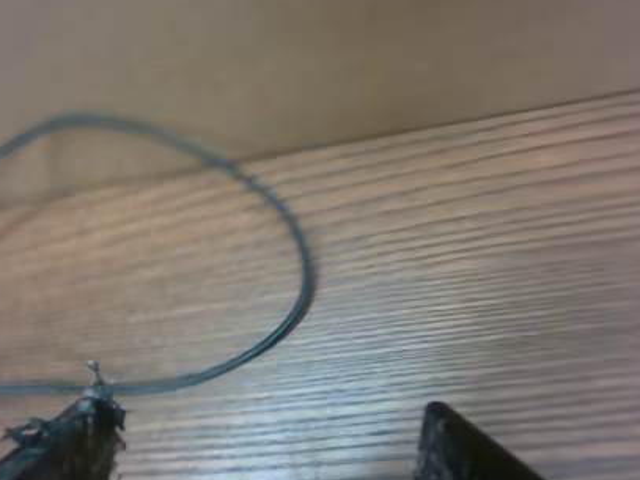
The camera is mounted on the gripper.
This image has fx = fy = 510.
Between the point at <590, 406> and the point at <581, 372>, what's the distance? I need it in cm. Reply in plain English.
About 1.4 cm, straight-line.
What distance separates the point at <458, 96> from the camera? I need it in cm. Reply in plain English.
27.1 cm or so.
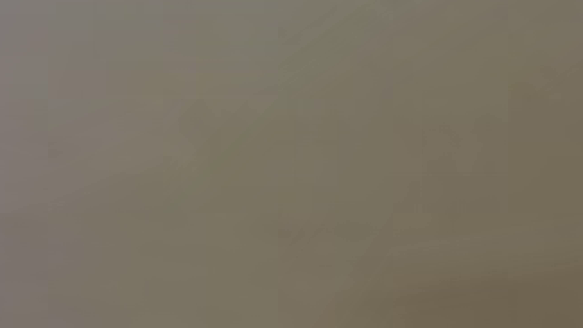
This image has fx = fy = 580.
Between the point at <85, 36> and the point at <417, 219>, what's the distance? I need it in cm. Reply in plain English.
About 18.3 cm, straight-line.
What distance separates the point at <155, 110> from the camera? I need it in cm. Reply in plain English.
29.6 cm or so.
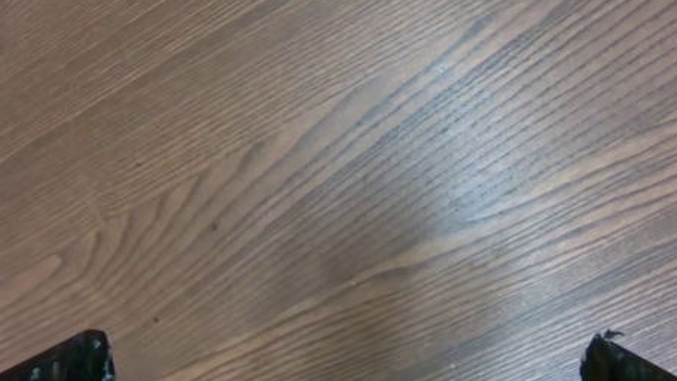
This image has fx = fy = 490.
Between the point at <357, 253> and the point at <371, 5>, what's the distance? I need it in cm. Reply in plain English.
About 18.0 cm, straight-line.
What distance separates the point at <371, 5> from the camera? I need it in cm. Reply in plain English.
34.9 cm or so.
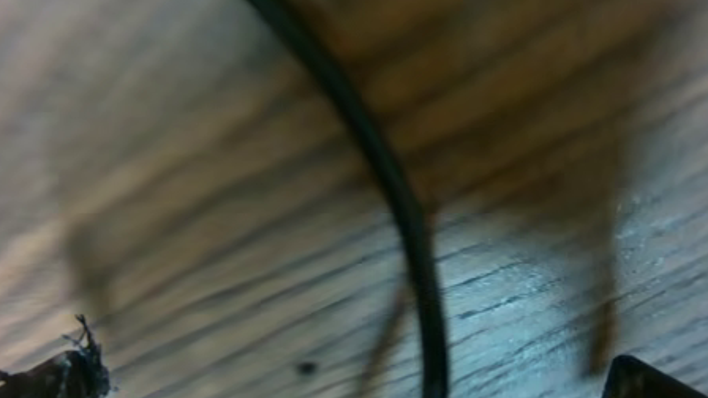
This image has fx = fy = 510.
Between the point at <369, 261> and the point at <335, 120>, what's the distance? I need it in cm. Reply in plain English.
About 2.8 cm, straight-line.
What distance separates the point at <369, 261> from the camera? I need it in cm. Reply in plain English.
9.6 cm or so.
